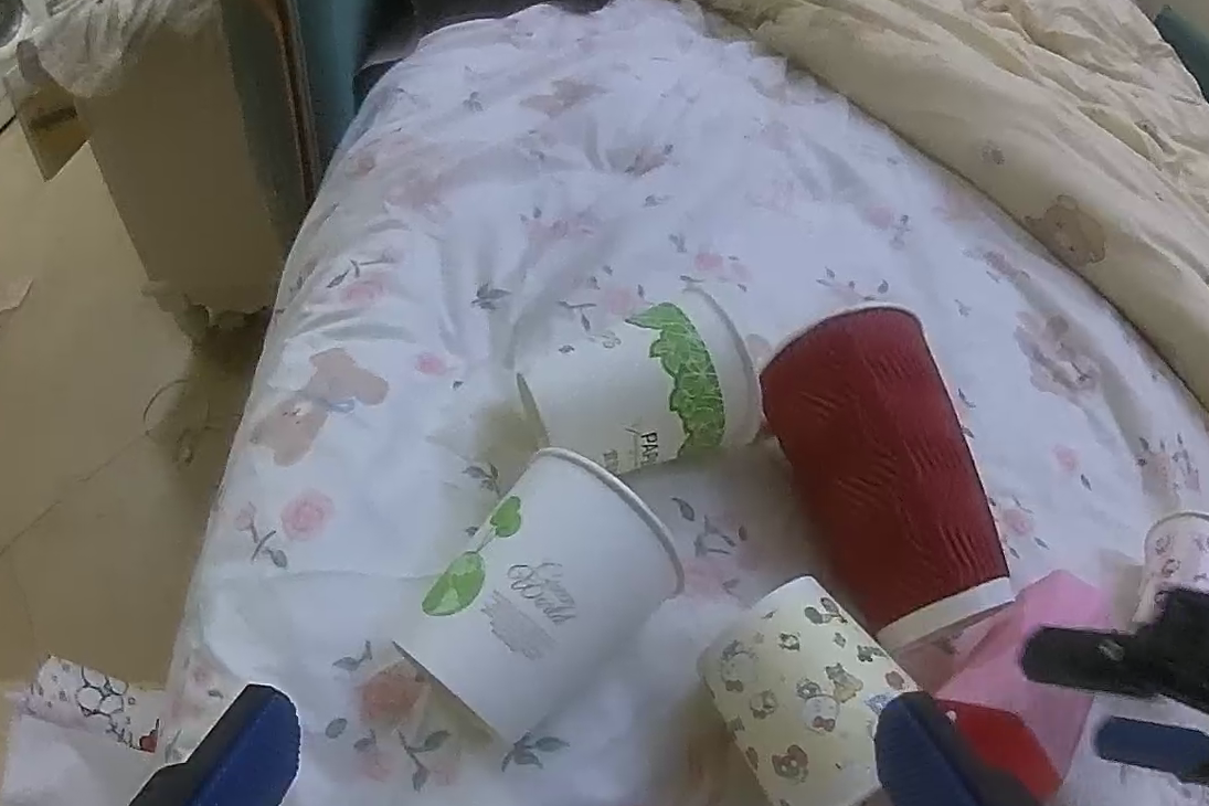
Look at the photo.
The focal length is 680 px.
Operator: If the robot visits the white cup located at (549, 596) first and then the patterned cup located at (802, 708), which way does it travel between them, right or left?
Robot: Right
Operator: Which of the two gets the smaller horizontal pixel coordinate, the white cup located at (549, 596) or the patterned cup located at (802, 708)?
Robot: The white cup
